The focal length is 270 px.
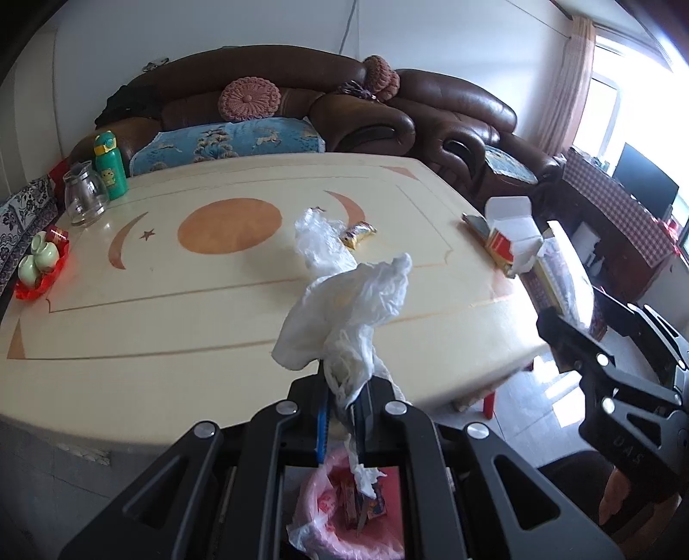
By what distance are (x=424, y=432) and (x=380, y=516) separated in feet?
2.08

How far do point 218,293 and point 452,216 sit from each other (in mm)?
554

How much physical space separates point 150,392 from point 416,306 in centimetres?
38.4

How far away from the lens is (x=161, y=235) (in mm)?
423

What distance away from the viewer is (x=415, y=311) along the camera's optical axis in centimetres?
37.8

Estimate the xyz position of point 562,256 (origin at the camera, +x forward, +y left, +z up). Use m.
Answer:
(0.123, -0.139, 0.021)

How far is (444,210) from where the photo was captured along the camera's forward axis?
61.7 centimetres

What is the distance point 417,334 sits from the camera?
0.35 metres

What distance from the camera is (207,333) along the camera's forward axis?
30.9 cm

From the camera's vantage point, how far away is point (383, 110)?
104.4 cm

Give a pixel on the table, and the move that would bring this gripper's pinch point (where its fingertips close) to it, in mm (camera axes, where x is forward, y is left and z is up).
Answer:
(129, 328), offset (157, 303, -19)

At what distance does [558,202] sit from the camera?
1.71 metres

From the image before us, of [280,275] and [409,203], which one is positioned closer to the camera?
[280,275]

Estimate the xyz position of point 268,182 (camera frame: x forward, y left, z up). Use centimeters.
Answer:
(59.6, 17.8, 26.6)

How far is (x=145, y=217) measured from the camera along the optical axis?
1.503ft

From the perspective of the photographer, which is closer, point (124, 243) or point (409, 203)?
point (124, 243)

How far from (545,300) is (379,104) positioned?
134.2cm

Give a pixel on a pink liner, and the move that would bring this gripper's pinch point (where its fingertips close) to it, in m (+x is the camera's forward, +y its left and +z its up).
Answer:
[345, 517], offset (0.296, -0.008, -0.468)

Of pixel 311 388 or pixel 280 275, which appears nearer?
pixel 311 388
